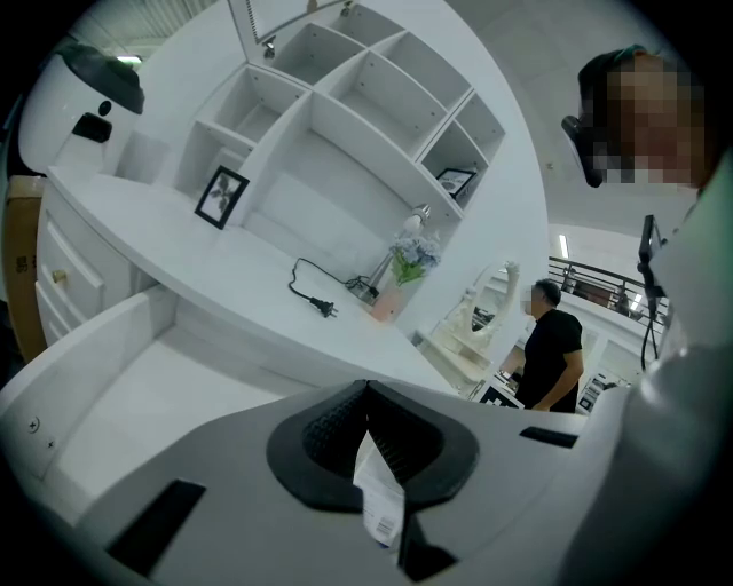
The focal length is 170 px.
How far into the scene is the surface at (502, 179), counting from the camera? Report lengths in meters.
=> 0.857 m
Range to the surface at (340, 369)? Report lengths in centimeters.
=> 21.8 cm
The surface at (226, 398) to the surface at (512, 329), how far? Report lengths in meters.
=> 2.048 m
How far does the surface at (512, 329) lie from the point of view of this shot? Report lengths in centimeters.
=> 138.6 cm
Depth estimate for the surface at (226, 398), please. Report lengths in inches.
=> 7.0 in
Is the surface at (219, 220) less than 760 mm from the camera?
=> Yes
